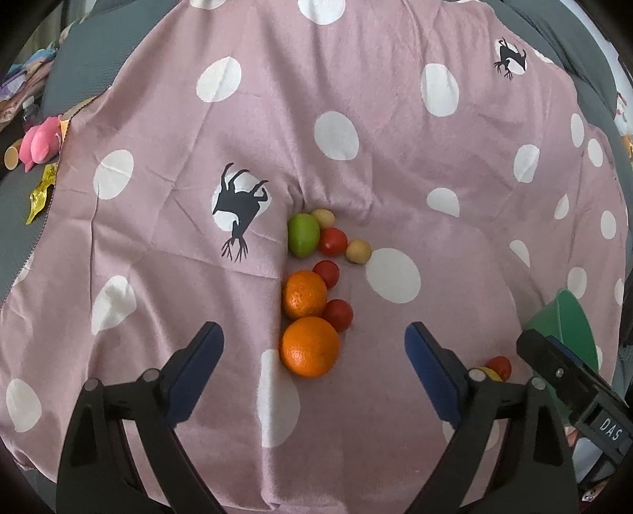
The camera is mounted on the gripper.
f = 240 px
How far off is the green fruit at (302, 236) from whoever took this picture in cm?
approximately 23.3 centimetres
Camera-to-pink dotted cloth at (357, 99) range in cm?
approximately 26.6 centimetres
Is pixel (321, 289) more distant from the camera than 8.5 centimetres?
yep
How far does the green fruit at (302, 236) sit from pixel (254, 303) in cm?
approximately 8.2 centimetres
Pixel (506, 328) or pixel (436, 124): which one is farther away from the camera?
pixel (436, 124)
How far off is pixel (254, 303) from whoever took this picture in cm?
approximately 18.6 centimetres
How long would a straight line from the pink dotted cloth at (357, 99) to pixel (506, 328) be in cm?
approximately 34.4 centimetres
